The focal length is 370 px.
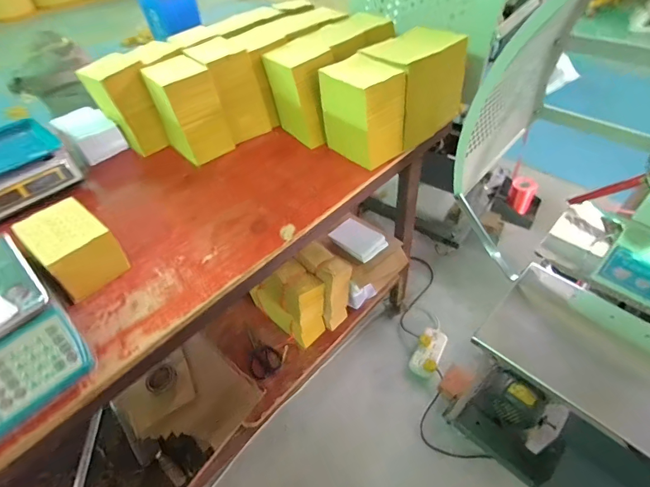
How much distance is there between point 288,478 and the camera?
3.911 ft

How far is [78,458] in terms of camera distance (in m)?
1.004

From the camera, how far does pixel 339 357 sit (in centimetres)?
139.3

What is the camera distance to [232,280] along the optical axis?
0.677 meters

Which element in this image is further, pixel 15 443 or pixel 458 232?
pixel 458 232

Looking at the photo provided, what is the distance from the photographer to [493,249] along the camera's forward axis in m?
0.847

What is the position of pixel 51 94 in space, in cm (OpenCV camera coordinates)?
(-158.4, -86.0, 213.8)

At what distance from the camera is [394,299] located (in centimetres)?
146.0

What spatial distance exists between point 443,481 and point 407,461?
0.398 feet

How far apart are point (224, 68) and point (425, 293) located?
1.287 m

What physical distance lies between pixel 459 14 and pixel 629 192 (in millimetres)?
626

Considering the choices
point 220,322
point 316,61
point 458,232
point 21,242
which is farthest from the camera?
point 458,232

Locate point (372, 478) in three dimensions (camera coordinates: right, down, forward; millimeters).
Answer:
(153, 752, 1185)

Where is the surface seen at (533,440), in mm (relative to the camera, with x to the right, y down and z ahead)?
(631, 596, 1119)

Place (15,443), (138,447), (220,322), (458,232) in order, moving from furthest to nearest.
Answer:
(458,232)
(220,322)
(138,447)
(15,443)

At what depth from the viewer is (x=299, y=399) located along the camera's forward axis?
1300 millimetres

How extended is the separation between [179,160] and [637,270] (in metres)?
1.215

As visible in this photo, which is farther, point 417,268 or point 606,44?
point 417,268

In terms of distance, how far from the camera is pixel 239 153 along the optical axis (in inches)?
37.67

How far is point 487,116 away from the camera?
3.817 feet

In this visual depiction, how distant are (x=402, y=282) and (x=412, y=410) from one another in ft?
1.495

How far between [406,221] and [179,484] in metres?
0.945

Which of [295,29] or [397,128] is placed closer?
[397,128]
